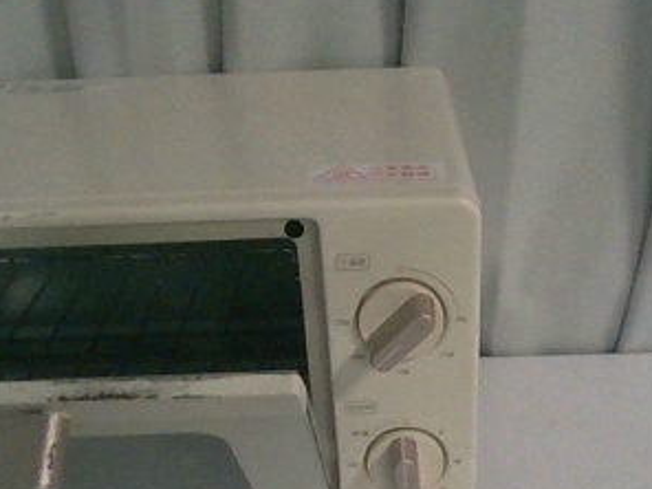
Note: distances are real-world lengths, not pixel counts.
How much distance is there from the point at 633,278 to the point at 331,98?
0.761 feet

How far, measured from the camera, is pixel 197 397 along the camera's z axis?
283 millimetres

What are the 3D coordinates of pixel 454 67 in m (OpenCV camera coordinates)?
(0.072, -0.098, 0.495)

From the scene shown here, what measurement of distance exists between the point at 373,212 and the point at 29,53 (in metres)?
0.272

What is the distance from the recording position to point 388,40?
0.506m

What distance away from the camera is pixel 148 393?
0.923ft

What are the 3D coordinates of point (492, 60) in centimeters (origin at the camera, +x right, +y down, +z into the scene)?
(9.2, -10.1, 49.0)

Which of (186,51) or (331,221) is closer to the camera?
(331,221)

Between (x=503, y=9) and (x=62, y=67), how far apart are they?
0.249 m

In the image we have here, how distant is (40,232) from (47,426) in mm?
87

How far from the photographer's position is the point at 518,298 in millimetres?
552

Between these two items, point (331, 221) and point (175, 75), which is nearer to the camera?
point (331, 221)

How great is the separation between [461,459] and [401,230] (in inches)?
4.41

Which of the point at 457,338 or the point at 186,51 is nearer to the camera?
the point at 457,338

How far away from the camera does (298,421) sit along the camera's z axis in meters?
0.307

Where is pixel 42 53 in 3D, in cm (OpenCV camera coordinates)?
(-15.8, -10.6, 51.5)

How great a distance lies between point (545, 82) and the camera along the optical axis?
49.3 cm

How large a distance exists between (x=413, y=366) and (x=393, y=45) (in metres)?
0.221

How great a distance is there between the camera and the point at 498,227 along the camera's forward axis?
531mm

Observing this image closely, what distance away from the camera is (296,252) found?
34.3 centimetres

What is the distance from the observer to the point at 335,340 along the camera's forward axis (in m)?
0.357
